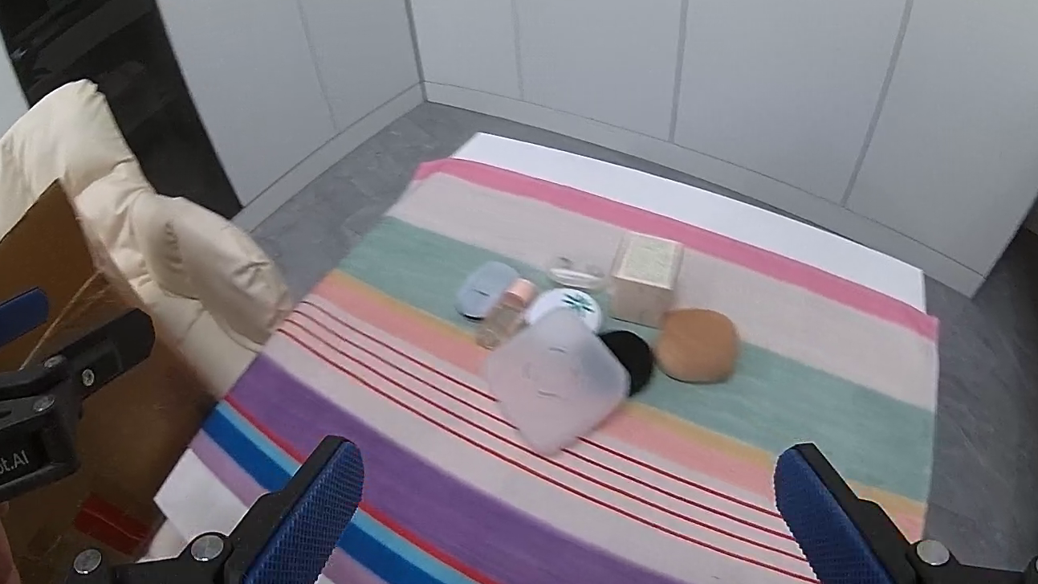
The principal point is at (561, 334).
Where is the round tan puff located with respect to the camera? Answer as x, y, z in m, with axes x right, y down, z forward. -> (0.098, 0.034, 0.357)
